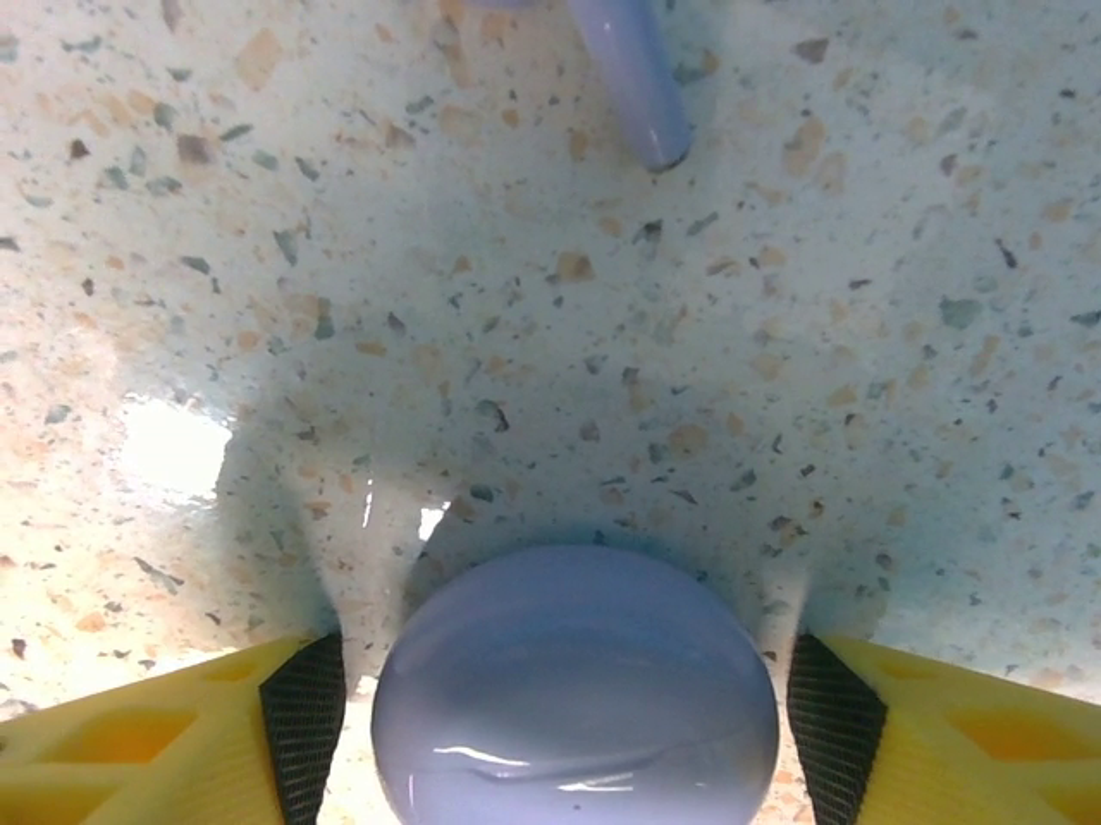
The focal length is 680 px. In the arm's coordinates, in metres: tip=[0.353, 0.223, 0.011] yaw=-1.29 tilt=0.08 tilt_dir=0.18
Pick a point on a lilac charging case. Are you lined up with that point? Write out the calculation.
Lilac charging case: pixel (572, 690)
Spot straight below the gripper: (562, 669)
Gap right in the picture ≈ 0.001 m
Gap up in the picture ≈ 0.013 m (measured parallel to the ground, though from here the point appears below the landing spot)
Picture right, in the arm's axes = (cos(yaw), sin(yaw)) = (cos(-1.29), sin(-1.29)) = (0.277, -0.961)
Picture up, in the arm's axes = (-sin(yaw), cos(yaw)) = (0.961, 0.277)
Move = gap right · picture right + gap up · picture up = 0.001 · (0.277, -0.961) + 0.013 · (0.961, 0.277) = (0.013, 0.003) m
Goal = tip + move = (0.353, 0.223) + (0.013, 0.003) = (0.366, 0.226) m
Distance to move = √(0.013² + 0.003²) = 0.013 m
Lined up (within 0.02 m)? 0.013 < 0.02, so yes
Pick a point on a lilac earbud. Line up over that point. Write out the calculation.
Lilac earbud: pixel (632, 78)
Spot straight below the gripper: (562, 669)
Gap right in the picture ≈ 0.006 m
Gap up in the picture ≈ 0.072 m
Picture right, in the arm's axes = (cos(yaw), sin(yaw)) = (cos(-1.29), sin(-1.29)) = (0.277, -0.961)
Picture up, in the arm's axes = (-sin(yaw), cos(yaw)) = (0.961, 0.277)
Move = gap right · picture right + gap up · picture up = 0.006 · (0.277, -0.961) + 0.072 · (0.961, 0.277) = (0.071, 0.014) m
Goal = tip + move = (0.353, 0.223) + (0.071, 0.014) = (0.424, 0.237) m
Distance to move = √(0.071² + 0.014²) = 0.072 m
Already lined up (within 0.02 m)? 0.072 ≥ 0.02, so no
